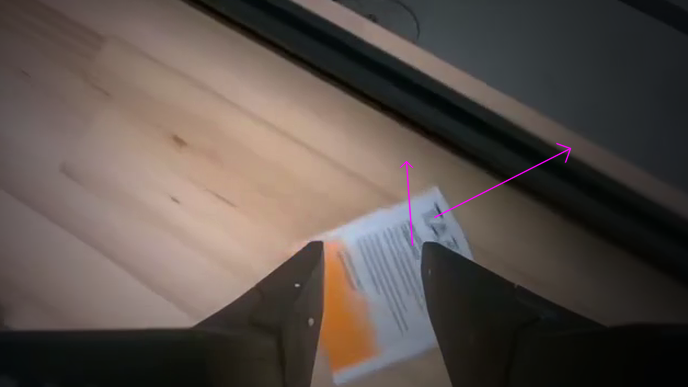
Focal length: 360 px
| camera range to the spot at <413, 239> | 6.6 in. |
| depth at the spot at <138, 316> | 6.5 in. |
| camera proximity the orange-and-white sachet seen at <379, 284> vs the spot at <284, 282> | The spot at <284, 282>. |
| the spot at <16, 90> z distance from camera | 7.3 in. |
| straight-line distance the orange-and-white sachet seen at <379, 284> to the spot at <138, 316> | 4.5 in. |
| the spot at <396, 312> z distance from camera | 6.4 in. |
